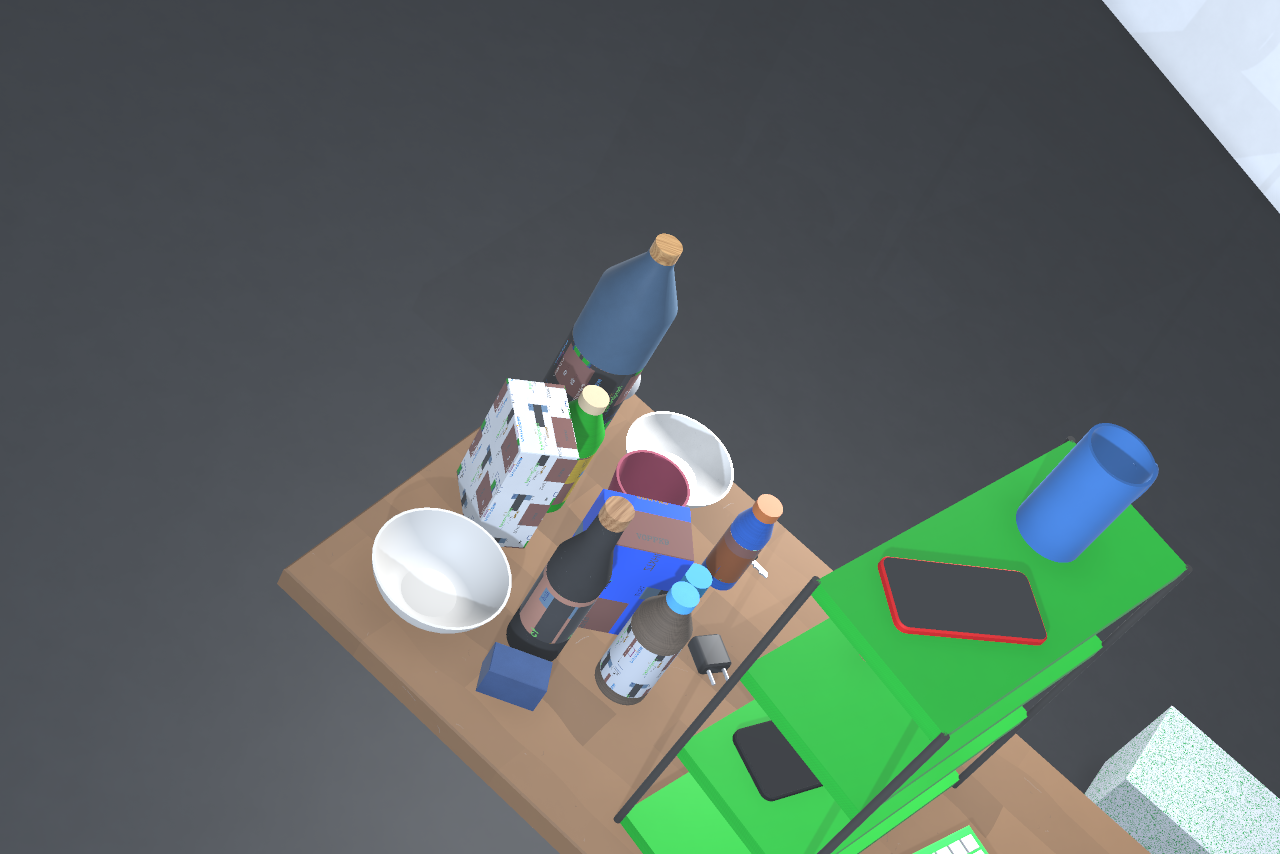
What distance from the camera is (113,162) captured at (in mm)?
3122

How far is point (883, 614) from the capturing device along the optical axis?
4.858ft

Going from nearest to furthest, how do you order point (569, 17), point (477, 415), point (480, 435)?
point (480, 435) < point (477, 415) < point (569, 17)

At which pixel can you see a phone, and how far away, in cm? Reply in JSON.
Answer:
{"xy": [961, 601], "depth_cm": 151.4}

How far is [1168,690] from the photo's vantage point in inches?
131.97

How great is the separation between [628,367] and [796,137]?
2.160m

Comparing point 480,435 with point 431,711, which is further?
point 480,435

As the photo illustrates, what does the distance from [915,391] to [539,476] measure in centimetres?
188.3

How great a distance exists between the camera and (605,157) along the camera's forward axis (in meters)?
3.665

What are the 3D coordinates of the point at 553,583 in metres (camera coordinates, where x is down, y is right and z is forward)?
(0.151, -0.083, 1.761)

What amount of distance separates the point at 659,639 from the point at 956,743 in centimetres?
31.6

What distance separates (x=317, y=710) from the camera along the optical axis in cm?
261.7

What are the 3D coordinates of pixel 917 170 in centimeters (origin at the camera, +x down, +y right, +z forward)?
(-57.4, 62.1, 408.0)

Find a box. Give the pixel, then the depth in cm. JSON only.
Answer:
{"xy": [518, 461], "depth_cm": 180.4}

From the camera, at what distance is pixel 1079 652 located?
68.73 inches

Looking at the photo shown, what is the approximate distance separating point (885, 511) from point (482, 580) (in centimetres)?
160.9

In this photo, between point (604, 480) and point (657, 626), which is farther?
point (604, 480)

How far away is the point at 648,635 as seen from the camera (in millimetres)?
1776

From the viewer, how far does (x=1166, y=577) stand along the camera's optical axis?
1.651 m
